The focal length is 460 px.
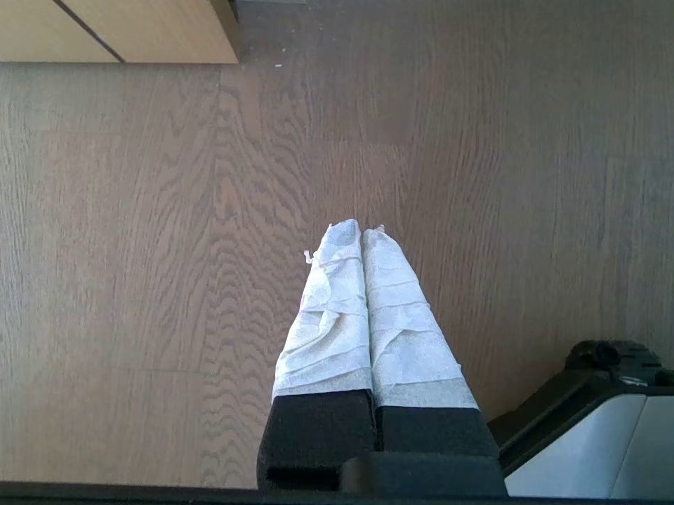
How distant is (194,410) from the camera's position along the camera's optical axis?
0.617m

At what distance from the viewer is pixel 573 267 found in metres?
0.636

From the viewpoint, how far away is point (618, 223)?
63.8 cm

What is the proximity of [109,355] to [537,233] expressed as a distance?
2.009ft

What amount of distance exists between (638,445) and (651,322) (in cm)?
32.4

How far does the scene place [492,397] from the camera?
62.8 cm

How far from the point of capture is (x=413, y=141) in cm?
63.0

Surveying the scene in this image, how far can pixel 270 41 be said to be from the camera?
624 mm

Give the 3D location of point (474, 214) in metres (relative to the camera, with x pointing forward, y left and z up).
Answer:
(0.632, -0.186, 0.051)

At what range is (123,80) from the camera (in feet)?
2.021

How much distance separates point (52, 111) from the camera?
613mm

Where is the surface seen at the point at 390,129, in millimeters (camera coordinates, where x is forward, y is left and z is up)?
(629, -72, 168)

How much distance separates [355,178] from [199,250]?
0.236 metres

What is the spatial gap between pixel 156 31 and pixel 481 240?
0.483m

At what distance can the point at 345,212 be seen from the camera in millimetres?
629

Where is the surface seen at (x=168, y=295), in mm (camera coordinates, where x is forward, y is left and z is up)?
(617, 233, -59)

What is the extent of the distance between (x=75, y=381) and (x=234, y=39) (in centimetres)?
50.7

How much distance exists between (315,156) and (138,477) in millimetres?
511
